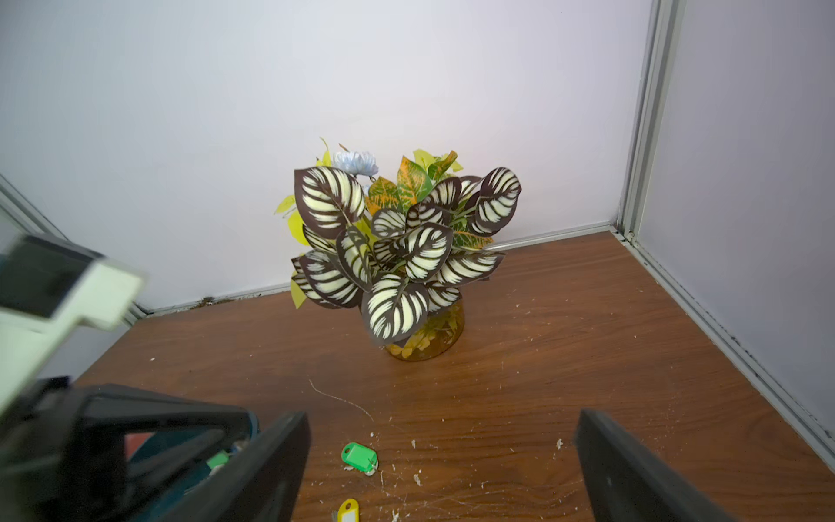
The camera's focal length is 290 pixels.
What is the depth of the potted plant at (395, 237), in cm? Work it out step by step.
Physical span: about 18.0 cm
Opposite edges: (294, 191), (485, 278)
Span in the image = sqrt((485 - 294)^2 + (278 - 191)^2) = 210 px
Distance = focal length * physical span / span in the image = 290 * 18.0 / 210 = 24.9 cm
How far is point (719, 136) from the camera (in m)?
0.392
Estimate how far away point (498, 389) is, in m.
0.388
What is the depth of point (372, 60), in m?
0.467
